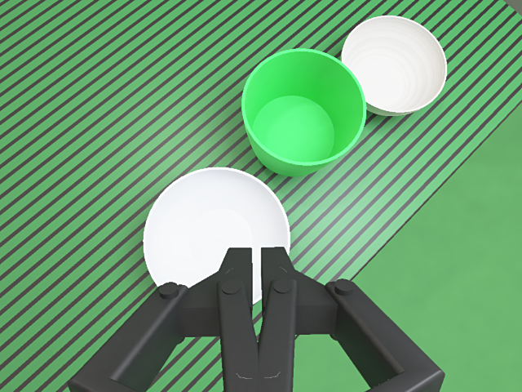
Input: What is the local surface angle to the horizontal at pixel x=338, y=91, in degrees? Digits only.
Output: 84
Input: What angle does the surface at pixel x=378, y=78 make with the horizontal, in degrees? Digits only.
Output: 0
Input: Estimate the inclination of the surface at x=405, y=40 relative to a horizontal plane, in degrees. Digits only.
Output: 60
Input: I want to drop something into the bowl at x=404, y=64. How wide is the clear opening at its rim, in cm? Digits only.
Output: 11
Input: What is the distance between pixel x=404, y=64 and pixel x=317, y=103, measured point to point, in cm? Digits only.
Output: 12
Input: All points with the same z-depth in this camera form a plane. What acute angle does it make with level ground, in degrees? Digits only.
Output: 11
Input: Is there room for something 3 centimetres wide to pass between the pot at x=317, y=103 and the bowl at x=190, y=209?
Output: no
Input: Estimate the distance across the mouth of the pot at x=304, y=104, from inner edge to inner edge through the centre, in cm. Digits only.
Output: 11
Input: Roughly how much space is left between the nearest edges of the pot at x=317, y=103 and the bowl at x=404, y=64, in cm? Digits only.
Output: 1
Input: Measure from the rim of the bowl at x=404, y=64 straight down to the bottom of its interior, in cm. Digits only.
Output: 4
